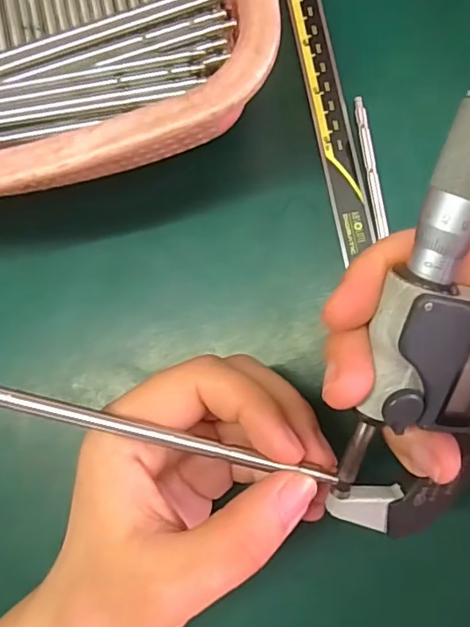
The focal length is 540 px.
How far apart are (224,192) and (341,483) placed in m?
0.15

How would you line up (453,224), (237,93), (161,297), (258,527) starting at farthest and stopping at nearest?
(161,297), (237,93), (258,527), (453,224)

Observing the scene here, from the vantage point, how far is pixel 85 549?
7.04 inches

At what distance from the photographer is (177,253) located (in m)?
0.27

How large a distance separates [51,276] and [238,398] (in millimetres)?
147

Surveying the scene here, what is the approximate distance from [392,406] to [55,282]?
0.624 ft

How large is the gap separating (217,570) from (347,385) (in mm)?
64

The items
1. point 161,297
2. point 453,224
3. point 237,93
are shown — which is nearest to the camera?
point 453,224

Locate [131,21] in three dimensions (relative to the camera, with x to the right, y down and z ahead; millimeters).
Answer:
(-47, -136, 255)

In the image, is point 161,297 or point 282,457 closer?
point 282,457

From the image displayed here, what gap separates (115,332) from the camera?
0.873ft

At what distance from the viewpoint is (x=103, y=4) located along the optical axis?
0.26 m

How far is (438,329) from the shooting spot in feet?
0.45

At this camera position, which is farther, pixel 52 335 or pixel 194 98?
pixel 52 335

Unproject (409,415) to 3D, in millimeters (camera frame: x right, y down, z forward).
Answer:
(51, 29, 150)

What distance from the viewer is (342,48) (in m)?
0.25

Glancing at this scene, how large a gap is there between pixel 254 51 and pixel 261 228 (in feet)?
0.29

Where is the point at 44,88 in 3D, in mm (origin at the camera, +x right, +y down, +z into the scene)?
(-85, -103, 255)

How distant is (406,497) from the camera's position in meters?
0.18

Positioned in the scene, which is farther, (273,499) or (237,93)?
(237,93)

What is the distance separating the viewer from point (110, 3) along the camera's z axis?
0.26 metres

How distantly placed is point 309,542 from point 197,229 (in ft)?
0.51

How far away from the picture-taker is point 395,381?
152mm
